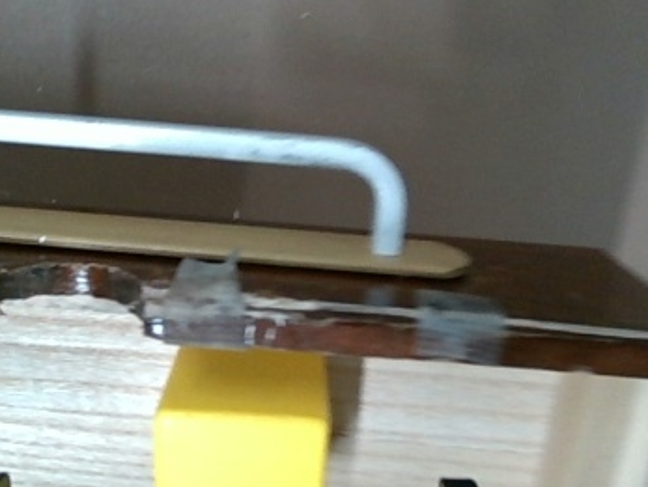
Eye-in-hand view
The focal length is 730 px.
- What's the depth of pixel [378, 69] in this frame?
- 0.339 m
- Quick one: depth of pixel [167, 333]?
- 0.169 m
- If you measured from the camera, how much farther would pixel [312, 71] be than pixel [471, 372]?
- 0.088 m
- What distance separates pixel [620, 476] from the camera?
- 0.210 m
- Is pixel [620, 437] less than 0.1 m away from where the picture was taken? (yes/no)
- no
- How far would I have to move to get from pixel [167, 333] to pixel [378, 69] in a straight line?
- 0.208 m
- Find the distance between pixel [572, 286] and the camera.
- 0.201 m
